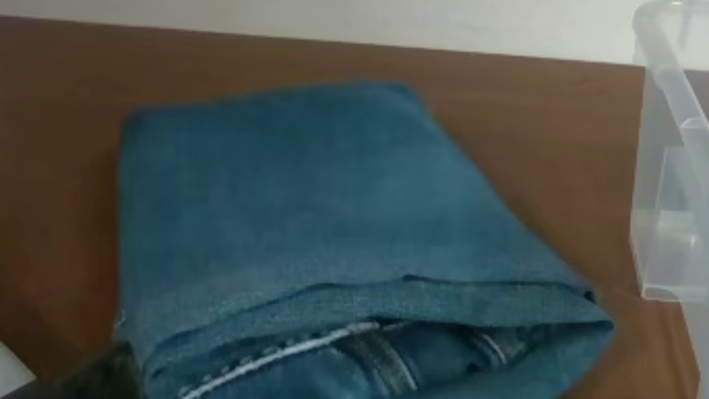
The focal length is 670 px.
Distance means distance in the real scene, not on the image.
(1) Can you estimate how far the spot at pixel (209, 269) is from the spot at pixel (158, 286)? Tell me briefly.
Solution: Just about 0.8 inches.
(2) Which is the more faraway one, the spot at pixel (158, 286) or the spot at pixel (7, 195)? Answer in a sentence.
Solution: The spot at pixel (7, 195) is the more distant one.
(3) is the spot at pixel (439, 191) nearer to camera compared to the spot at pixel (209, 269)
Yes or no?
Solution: No
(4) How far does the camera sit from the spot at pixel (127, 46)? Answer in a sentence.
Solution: The camera is 25.5 inches from the spot at pixel (127, 46).
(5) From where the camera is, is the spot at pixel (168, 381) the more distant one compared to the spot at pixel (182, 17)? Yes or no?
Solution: No
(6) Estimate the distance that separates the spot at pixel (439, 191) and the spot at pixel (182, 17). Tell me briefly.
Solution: About 16.7 inches, straight-line.
